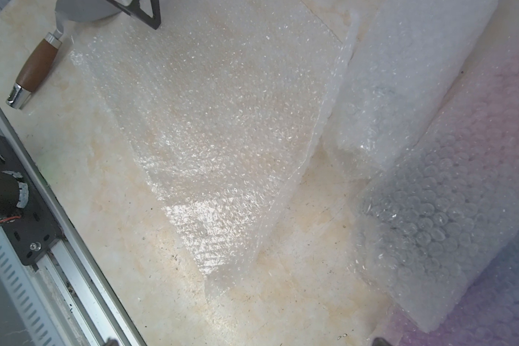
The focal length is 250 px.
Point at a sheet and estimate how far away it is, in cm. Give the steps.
Position in the image: (221, 102)
Endpoints: (137, 156), (334, 35)
Apparent size = sqrt((334 - 137)^2 + (156 - 35)^2) = 231 px
Physical size: about 30.4 cm
Distance = focal length * physical size / apparent size = 250 * 30.4 / 231 = 32.9 cm
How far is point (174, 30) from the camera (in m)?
0.361
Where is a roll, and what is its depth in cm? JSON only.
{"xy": [394, 63], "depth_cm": 22.7}
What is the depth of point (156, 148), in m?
0.346
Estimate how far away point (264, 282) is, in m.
0.301
